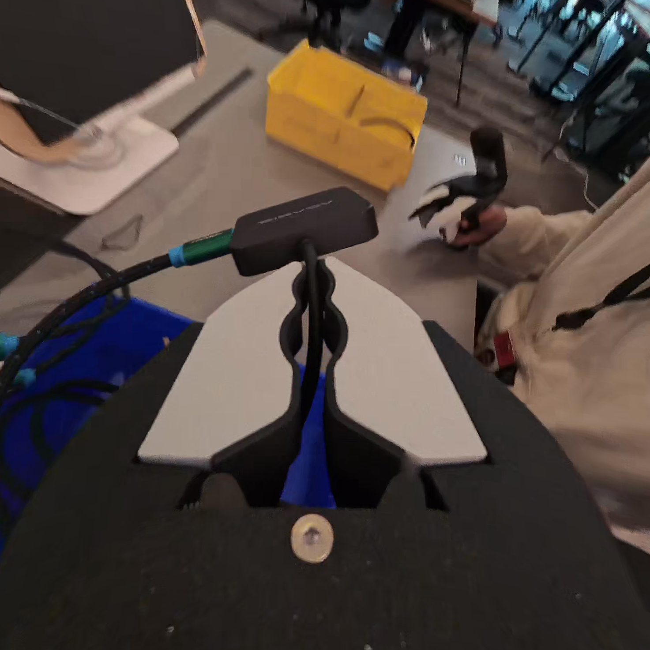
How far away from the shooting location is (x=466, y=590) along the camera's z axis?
0.05 meters

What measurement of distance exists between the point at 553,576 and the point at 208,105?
30.96 inches

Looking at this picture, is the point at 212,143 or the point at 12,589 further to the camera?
the point at 212,143

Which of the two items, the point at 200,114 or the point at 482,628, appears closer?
the point at 482,628

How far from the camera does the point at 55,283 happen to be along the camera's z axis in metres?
0.40

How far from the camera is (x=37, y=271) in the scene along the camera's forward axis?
402mm

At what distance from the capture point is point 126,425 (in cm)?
7.0

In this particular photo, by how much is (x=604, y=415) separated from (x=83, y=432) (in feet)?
1.74

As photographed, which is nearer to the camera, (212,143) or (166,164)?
(166,164)

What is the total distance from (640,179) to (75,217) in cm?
80.5

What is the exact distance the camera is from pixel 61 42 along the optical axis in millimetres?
313

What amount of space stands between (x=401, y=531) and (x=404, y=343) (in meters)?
0.04

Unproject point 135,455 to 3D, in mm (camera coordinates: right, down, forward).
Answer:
(-34, 23, 65)

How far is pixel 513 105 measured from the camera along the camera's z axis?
289.4 cm

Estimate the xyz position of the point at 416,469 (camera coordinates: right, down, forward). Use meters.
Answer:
(0.016, 0.024, 0.065)

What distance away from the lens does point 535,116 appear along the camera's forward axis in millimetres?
2930

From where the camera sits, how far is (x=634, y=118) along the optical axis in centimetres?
254.7
